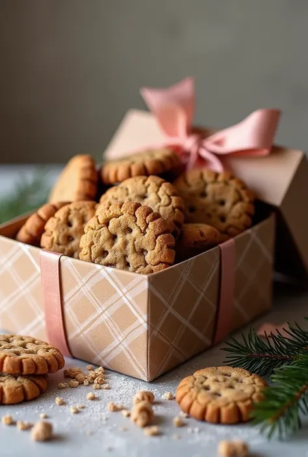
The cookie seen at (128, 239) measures 6.1 cm across.
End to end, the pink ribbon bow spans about 10.7 cm.
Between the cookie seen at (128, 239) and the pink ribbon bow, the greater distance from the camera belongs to the pink ribbon bow.
